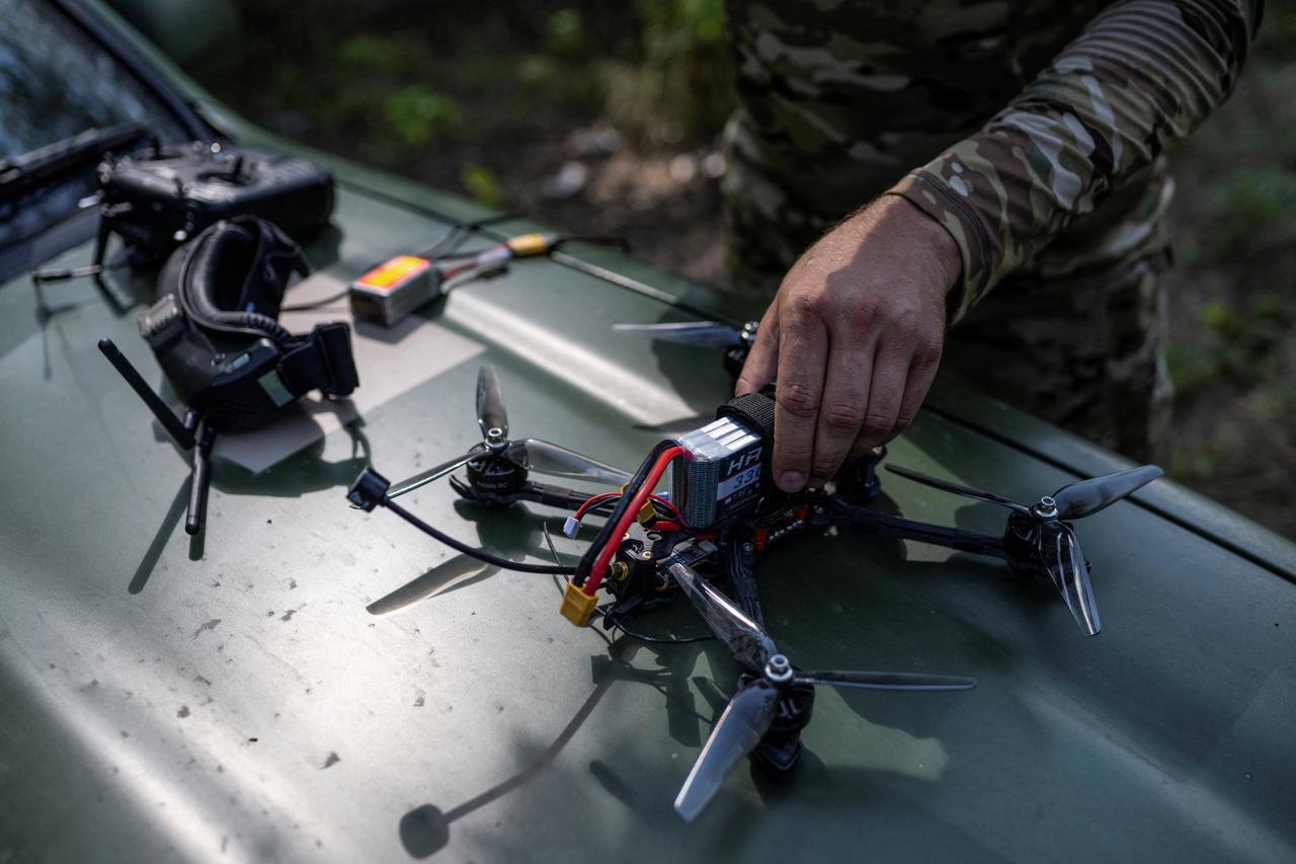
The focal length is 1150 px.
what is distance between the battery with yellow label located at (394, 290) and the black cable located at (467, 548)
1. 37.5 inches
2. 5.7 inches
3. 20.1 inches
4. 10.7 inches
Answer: 4
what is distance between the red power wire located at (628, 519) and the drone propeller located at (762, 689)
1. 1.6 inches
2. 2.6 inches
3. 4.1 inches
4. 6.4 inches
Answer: 3
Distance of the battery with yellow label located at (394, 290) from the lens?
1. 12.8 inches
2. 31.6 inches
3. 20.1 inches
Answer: 2
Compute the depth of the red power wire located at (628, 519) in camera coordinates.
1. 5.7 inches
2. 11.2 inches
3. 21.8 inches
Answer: 3
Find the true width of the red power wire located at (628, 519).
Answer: 0.2 inches
